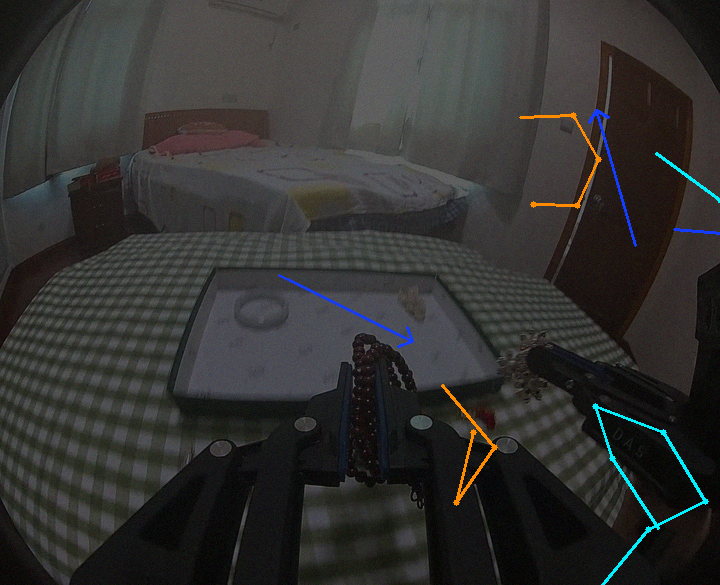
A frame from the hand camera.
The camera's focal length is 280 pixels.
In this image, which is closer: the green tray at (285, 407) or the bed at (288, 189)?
the green tray

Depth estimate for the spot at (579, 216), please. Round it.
1.29 m

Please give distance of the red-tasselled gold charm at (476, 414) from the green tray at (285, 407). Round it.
0.19 m

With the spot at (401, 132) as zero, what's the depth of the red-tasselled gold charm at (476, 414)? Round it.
-1.47 m

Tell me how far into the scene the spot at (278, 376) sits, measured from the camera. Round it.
0.25 m

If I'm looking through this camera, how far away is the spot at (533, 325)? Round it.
0.42 m

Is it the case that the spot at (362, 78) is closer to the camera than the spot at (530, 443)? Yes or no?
no

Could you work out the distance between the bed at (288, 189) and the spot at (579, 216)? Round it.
1.72 m

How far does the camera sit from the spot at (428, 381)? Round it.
0.28 m

